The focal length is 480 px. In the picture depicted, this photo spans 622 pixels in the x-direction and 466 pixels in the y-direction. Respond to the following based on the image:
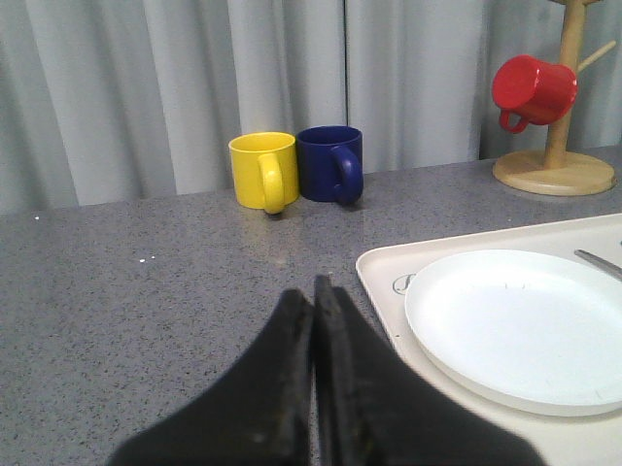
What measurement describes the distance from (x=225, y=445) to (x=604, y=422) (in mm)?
328

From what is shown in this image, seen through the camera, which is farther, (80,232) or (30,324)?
(80,232)

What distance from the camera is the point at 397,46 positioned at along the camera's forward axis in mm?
662

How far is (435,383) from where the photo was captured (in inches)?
13.21

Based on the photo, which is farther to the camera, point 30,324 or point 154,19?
point 154,19

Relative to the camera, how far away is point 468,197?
2.013ft

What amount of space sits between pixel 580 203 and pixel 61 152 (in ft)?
2.227

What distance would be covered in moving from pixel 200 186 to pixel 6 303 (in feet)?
0.956

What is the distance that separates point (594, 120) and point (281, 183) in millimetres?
516

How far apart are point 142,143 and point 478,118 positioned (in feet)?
1.613

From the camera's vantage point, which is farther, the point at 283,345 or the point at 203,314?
the point at 203,314

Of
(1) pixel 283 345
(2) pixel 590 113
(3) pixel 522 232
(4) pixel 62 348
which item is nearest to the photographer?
(1) pixel 283 345

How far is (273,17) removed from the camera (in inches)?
24.81

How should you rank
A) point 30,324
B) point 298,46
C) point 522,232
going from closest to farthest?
point 30,324, point 522,232, point 298,46

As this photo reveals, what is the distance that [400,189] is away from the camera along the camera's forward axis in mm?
653

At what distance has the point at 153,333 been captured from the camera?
1.338 ft

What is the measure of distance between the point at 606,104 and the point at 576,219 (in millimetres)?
323

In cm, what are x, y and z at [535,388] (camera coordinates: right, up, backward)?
(15.1, -12.0, -32.4)

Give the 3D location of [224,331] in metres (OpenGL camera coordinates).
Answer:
(-0.074, -0.102, -0.404)

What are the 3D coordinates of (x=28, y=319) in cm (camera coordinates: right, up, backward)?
(-25.8, -9.9, -43.8)

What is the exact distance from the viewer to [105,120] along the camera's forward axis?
0.641m

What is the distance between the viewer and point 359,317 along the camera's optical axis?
0.097 m

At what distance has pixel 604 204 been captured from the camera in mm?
569
